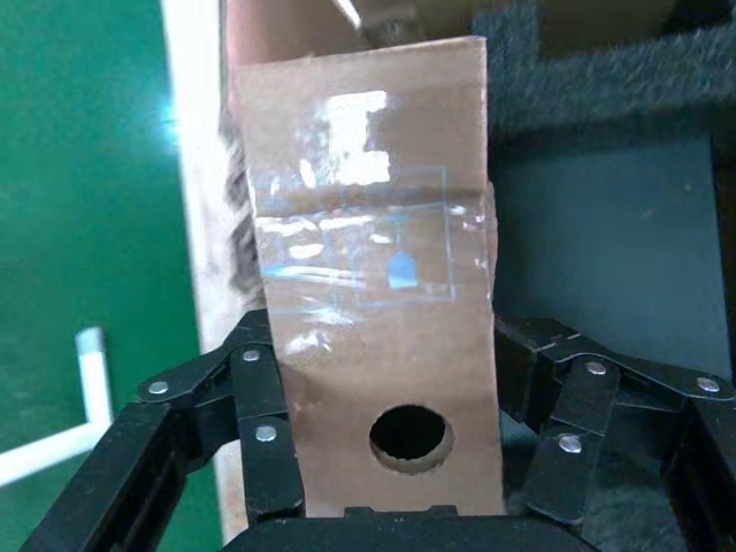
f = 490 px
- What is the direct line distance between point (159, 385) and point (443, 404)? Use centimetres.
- 6.8 cm
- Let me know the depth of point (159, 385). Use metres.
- 0.110 m
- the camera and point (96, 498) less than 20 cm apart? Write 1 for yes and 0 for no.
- 1
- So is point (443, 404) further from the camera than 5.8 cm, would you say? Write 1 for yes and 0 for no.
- 1
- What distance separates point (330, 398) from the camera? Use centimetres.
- 12.4 cm
